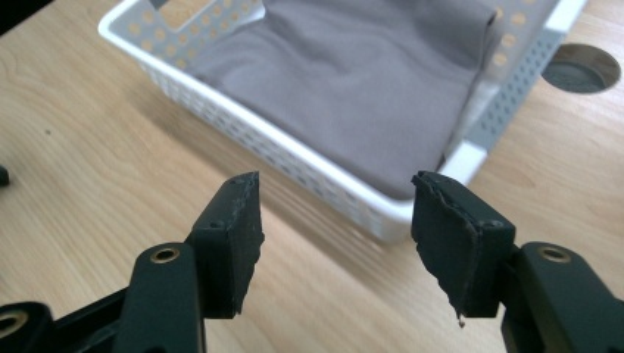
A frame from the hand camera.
Between point (537, 115) and point (243, 28), the object deeper in the scene is point (243, 28).
Between point (371, 184) and point (574, 274), the one that lies farther from the camera is point (371, 184).
Point (50, 159) is at a depth of 11.0 inches.
The estimated distance from point (474, 112) to point (371, 184) is 3.6 inches.
